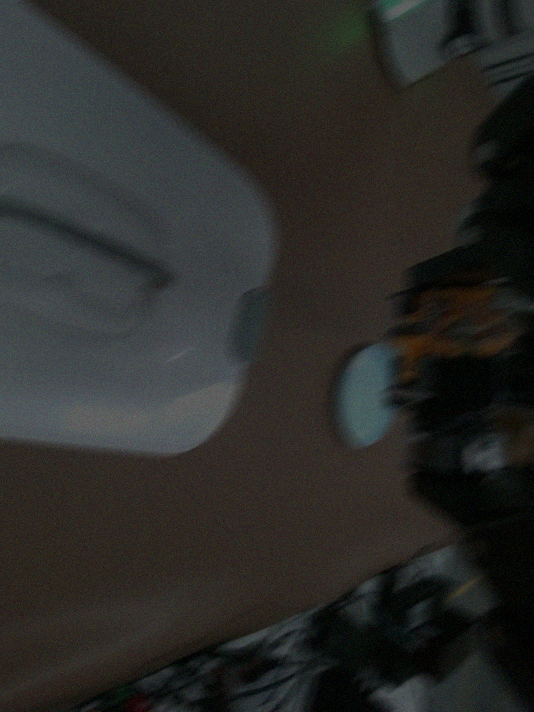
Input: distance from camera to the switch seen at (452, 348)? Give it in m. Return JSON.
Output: {"result_m": 0.140}
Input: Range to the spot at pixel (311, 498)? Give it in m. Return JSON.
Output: {"result_m": 0.705}
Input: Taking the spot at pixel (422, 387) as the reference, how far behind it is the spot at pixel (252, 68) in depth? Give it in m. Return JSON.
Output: {"result_m": 0.390}
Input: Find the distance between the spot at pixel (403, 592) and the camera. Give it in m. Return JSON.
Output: {"result_m": 0.946}
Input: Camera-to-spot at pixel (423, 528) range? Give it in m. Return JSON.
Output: {"result_m": 1.024}
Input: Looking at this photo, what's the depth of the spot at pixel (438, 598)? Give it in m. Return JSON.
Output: {"result_m": 1.027}
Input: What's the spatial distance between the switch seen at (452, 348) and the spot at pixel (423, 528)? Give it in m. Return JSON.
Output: {"result_m": 1.026}
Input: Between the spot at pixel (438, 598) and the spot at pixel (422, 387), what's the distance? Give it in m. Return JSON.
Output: {"result_m": 1.116}
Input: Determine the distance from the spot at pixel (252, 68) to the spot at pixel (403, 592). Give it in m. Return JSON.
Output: {"result_m": 1.028}
